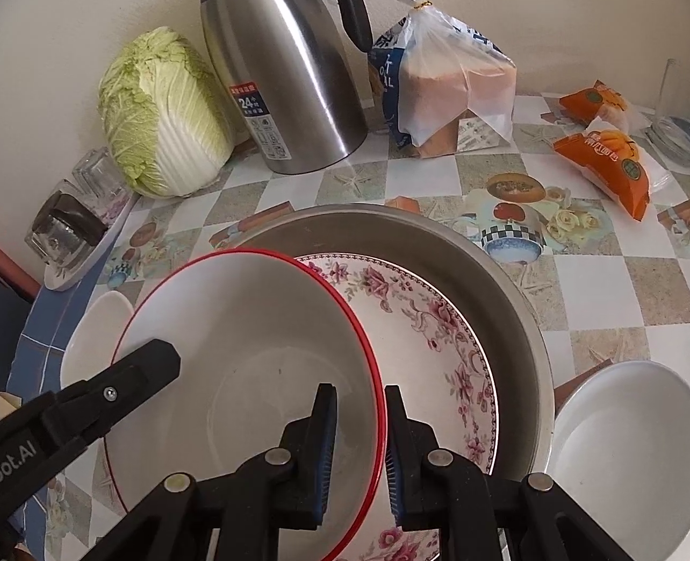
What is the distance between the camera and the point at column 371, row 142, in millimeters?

339 millimeters

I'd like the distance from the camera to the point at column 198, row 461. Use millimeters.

126 millimeters

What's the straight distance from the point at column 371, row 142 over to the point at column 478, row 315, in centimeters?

25 centimeters

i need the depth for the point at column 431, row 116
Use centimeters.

24 centimeters

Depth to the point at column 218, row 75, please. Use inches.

10 inches

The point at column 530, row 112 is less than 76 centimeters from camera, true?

yes

